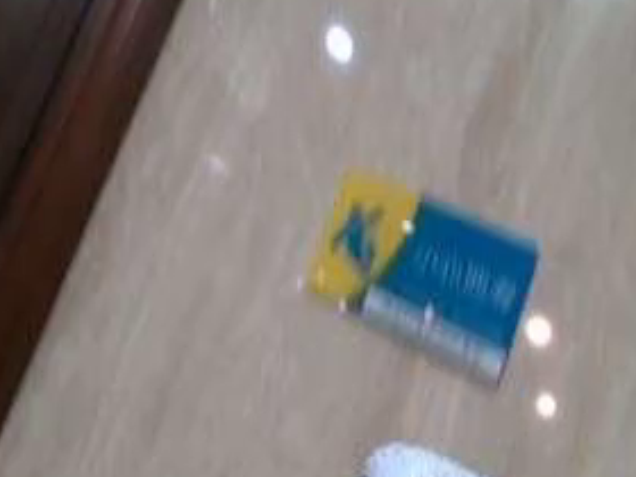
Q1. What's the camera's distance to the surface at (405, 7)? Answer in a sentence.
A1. The range from the camera to the surface at (405, 7) is 45.0cm.

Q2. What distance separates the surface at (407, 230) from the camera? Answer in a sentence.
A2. The surface at (407, 230) lies at roughly 41.1cm from the camera.

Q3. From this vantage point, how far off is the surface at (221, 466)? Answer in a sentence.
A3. From the lens, the surface at (221, 466) is about 40.8cm away.

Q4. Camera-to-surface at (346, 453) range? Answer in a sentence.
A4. The photo places the surface at (346, 453) at a depth of 38.8cm.

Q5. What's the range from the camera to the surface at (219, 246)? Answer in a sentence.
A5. In camera coordinates, the surface at (219, 246) has a depth of 44.7cm.

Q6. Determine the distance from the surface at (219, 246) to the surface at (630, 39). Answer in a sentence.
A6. Between the surface at (219, 246) and the surface at (630, 39), the distance is 25.0cm.

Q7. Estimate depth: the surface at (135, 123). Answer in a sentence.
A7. The distance between the lens and the surface at (135, 123) is 49.0cm.

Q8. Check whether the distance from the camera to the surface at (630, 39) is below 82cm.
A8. yes

